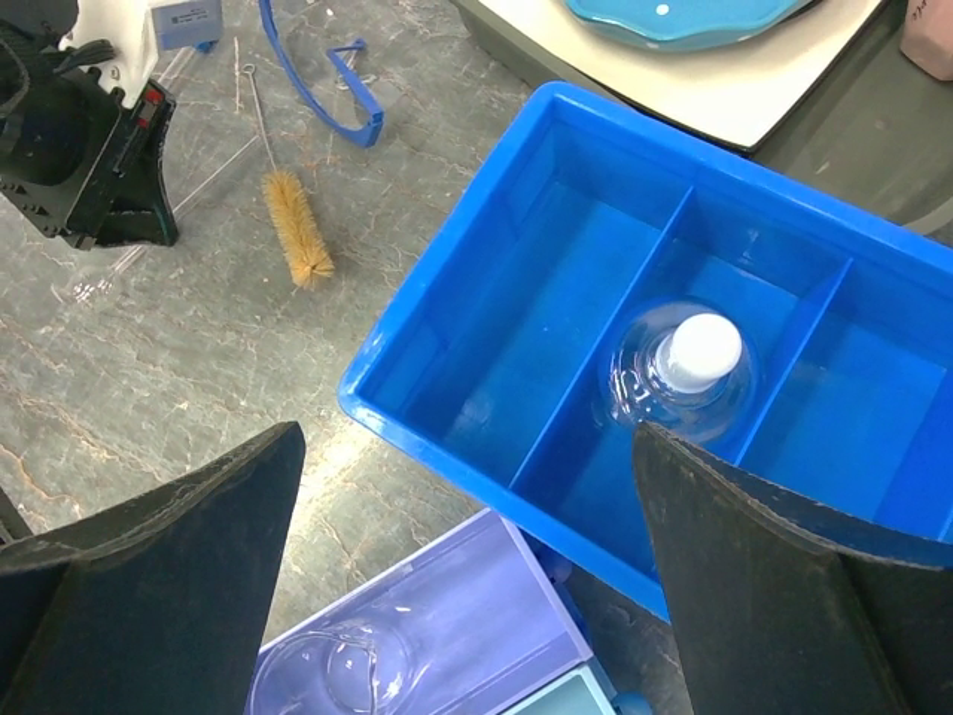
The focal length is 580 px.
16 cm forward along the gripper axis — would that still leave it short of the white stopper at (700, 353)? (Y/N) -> N
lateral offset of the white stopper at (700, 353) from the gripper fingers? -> 9.2 cm to the right
